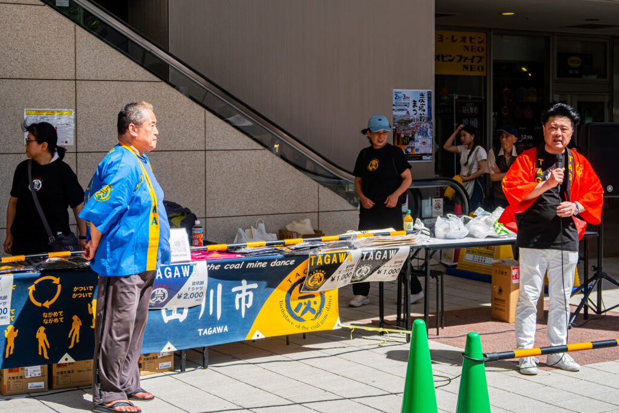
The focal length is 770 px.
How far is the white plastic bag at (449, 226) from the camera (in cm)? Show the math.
Edge pixels: (434, 230), (468, 230)
True span ~ 32.8 cm
Apparent span = 468 - 434 = 34 px
Depth = focal length * true span / apparent span = 770 * 32.8 / 34 = 742.8 cm
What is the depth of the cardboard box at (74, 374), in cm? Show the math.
Edge pixels: (50, 377), (92, 372)
True span ~ 30.9 cm
Apparent span = sqrt((92 - 50)**2 + (377 - 372)**2) = 42 px
Depth = focal length * true span / apparent span = 770 * 30.9 / 42 = 566.5 cm
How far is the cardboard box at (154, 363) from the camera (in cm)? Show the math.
Edge pixels: (138, 365), (173, 361)
True span ~ 27.6 cm
Apparent span = sqrt((173 - 138)**2 + (365 - 361)**2) = 35 px
Depth = focal length * true span / apparent span = 770 * 27.6 / 35 = 607.2 cm
